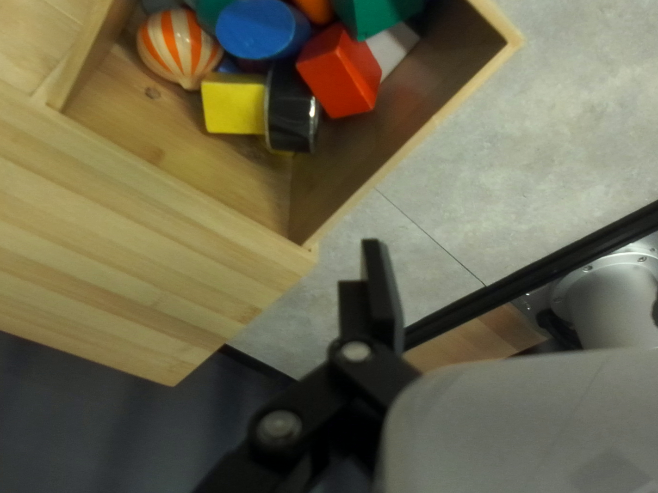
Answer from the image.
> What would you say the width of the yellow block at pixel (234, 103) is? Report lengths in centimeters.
~3.7 centimeters
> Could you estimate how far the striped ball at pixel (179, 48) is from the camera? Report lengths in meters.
~0.298 meters
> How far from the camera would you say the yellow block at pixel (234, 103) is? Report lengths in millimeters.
~310 millimeters
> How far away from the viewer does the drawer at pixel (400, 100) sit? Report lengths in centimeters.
~28.6 centimeters
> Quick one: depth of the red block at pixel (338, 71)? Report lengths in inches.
~10.7 inches
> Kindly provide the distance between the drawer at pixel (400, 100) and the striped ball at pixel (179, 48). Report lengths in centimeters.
~13.6 centimeters
